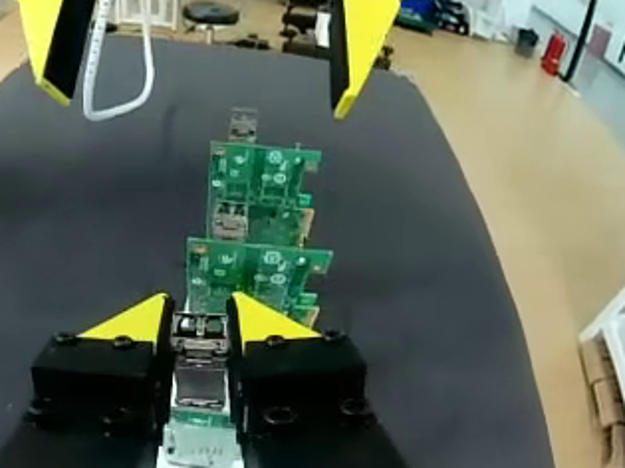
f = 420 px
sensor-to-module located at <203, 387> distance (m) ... 0.128
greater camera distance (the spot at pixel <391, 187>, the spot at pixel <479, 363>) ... spot at pixel <391, 187>
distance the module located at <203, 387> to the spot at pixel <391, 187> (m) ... 0.399
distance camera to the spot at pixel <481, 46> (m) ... 3.705
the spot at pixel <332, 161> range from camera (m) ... 0.504
